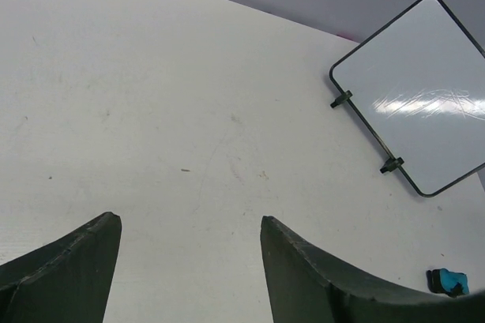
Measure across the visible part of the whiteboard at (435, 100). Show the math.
True size ≈ 29.3 cm
Opposite edges: (381, 29), (484, 164)
Apparent size = √((484 − 381)² + (164 − 29)²) = 170 px
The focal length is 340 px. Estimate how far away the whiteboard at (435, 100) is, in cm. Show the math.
Distance = focal length × true size / apparent size = 340 × 29.3 / 170 = 58.6 cm
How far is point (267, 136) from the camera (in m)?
0.545
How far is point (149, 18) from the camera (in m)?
0.536
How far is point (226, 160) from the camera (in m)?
0.495
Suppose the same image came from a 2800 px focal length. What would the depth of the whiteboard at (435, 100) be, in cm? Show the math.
Distance = focal length × true size / apparent size = 2800 × 29.3 / 170 = 482.6 cm
